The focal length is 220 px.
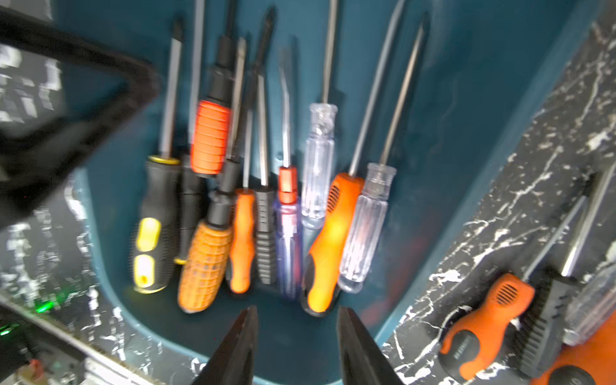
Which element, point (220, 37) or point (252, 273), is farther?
point (252, 273)

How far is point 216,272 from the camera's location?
0.481ft

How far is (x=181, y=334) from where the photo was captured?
0.14 metres

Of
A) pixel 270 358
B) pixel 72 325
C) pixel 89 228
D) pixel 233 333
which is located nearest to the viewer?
pixel 233 333

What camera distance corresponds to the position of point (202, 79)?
5.16 inches

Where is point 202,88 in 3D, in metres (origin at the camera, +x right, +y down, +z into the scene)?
(-0.066, -0.060, 0.133)

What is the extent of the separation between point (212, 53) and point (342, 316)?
149 millimetres

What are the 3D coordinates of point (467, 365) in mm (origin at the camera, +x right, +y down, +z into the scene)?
(112, 114, 157)

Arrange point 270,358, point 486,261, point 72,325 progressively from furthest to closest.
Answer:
point 72,325, point 486,261, point 270,358

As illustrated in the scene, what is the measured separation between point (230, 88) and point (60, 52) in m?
0.07

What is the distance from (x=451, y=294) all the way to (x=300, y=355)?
123 millimetres

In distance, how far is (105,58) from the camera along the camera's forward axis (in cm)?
8.1

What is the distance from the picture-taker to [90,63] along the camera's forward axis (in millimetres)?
78

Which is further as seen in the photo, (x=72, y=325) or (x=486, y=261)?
(x=72, y=325)

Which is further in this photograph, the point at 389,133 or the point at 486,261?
the point at 486,261

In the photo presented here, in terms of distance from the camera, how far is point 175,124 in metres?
0.14

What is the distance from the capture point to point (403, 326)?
7.36 inches

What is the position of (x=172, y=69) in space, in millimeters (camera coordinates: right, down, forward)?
(-75, -63, 117)

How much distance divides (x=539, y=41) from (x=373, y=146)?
82 mm

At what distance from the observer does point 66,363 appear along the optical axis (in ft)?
0.89

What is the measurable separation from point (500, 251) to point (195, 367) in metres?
0.32

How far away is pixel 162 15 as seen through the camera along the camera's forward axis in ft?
0.34

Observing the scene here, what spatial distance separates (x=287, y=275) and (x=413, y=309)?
108mm
